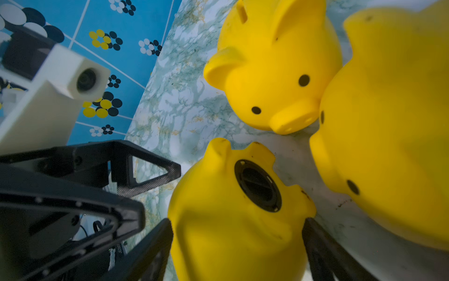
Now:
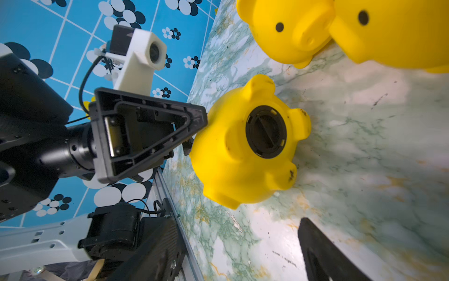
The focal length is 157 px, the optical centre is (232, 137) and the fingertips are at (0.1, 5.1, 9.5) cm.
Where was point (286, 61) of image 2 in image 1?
[259, 128]
